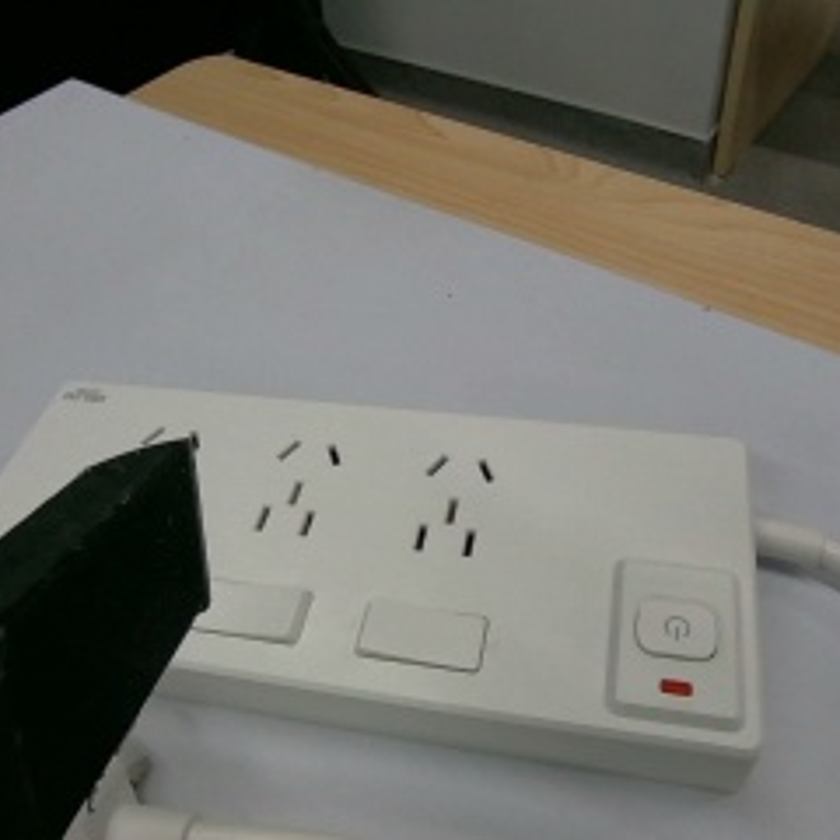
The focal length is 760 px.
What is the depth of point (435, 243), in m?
0.321
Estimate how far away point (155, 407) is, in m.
0.236
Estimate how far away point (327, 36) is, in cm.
127.9
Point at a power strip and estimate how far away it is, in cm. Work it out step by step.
Position in the image: (484, 568)
Edge pixels: (333, 721), (385, 411)
Span in the image = √((385 − 333)² + (721 − 411)²) = 314 px
Real span ≈ 8.6 cm
Distance = focal length × real span ÷ span in the image = 760 × 8.6 ÷ 314 = 20.8 cm
